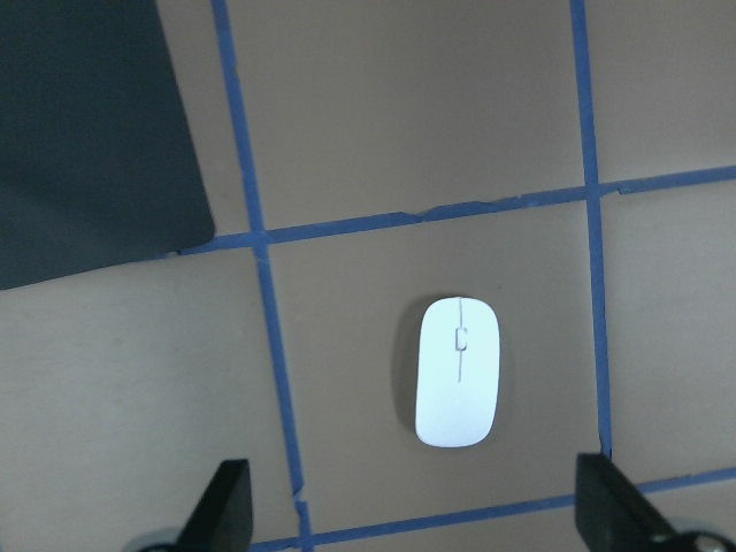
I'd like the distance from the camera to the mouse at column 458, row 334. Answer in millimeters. Around 375 millimeters
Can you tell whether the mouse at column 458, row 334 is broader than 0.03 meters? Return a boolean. True
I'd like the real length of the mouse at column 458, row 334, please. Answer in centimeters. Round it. Around 11 centimeters
